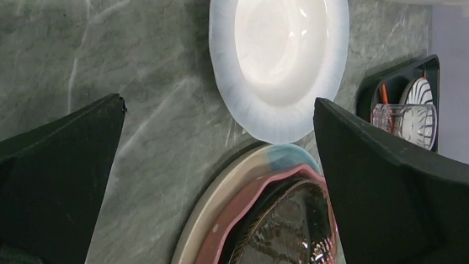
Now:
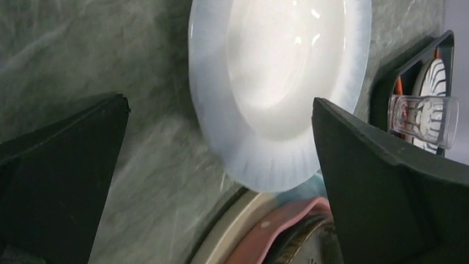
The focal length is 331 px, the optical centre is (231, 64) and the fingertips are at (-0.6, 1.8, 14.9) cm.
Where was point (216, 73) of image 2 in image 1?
[227, 50]
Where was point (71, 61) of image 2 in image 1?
[130, 24]
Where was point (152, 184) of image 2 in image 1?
[175, 126]
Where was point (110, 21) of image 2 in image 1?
[156, 1]
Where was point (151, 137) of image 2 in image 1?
[177, 90]
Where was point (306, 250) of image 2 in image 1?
[291, 205]
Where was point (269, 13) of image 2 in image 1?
[267, 10]
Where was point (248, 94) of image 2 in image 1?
[252, 70]
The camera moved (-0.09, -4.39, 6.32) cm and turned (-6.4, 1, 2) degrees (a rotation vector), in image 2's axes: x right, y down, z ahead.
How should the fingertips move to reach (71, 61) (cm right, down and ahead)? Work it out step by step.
Match in image 1: (130, 24)
Lens distortion: small
Without the rotation = (130, 24) rotated by (6.4, -1, -2) degrees = (120, -11)
Disparity in y = -11 - 61 = -72 px
Pixels from centre = -11 - 64 = -75 px
Depth = (focal length * move down - pixels from centre * move ahead) / disparity = (331 * (-4.39) - (-75) * 6.32) / (-72) = (-1453.09 - (-474)) / (-72) = -979.09 / (-72) = 13.6 cm
Right of the camera = (x - centre x) * depth / focal length = (71 - 231) * 13.6 / 331 = -6.6 cm
Down from the camera = (y - centre y) * depth / focal length = (61 - 64) * 13.6 / 331 = -0.1 cm
From the fingertips = (right, down, depth) - fingertips = (-6.6, -0.1, 13.6) - (-0.6, 1.8, 14.9) = (-6.0, -1.9, -1.3) cm
Would closing now pinch that exact spot? no
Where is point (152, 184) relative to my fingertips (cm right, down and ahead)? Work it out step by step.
Match in image 1: (175, 126)
Lens distortion: small
Without the rotation = (175, 126) rotated by (6.4, -1, -2) degrees = (171, 90)
Disparity in y = 90 - 184 = -94 px
Pixels from centre = 90 - 64 = 26 px
Depth = (focal length * move down - pixels from centre * move ahead) / disparity = (331 * (-4.39) - 26 * 6.32) / (-94) = (-1453.09 - 164.32) / (-94) = -1617.41 / (-94) = 17.2 cm
Right of the camera = (x - centre x) * depth / focal length = (152 - 231) * 17.2 / 331 = -4.1 cm
Down from the camera = (y - centre y) * depth / focal length = (184 - 64) * 17.2 / 331 = 6.2 cm
From the fingertips = (right, down, depth) - fingertips = (-4.1, 6.2, 17.2) - (-0.6, 1.8, 14.9) = (-3.5, 4.4, 2.3) cm
Would closing now pinch that exact spot? no
